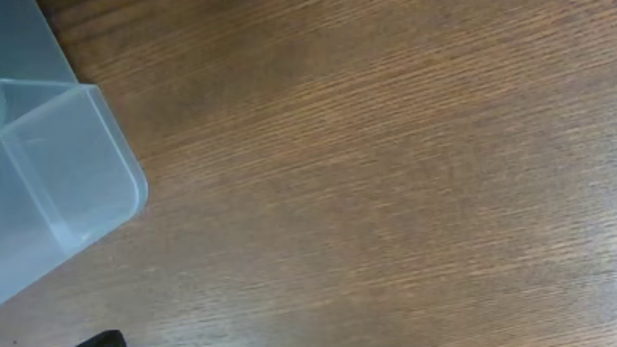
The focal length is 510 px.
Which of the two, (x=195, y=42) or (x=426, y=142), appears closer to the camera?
(x=426, y=142)

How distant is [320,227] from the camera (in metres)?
0.270

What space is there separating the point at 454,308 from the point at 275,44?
0.537ft

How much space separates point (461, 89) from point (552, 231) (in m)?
0.082

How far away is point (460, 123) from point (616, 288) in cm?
11.2

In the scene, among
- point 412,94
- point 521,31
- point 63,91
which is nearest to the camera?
point 521,31

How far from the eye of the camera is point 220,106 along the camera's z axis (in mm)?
272

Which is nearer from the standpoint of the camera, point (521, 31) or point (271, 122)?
point (521, 31)

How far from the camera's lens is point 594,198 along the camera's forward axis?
0.731 feet

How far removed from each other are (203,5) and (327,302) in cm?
16.9

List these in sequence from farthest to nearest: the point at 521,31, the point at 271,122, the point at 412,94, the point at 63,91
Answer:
the point at 63,91 → the point at 271,122 → the point at 412,94 → the point at 521,31

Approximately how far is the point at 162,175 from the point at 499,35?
0.629ft

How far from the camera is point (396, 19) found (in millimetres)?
233

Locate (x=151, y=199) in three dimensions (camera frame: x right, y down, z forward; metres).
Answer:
(-0.087, 0.015, 0.299)

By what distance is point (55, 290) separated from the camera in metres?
0.336

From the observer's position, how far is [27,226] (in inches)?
13.01

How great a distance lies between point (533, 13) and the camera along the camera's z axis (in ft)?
0.701

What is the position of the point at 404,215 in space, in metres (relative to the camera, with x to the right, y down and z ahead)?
(0.049, 0.021, 0.254)

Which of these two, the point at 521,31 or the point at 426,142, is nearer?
the point at 521,31

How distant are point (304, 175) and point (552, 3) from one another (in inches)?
5.65

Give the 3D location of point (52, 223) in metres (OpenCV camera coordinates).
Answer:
(-0.152, 0.030, 0.324)

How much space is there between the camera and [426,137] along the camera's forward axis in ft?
0.792

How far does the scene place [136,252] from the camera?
31.0cm
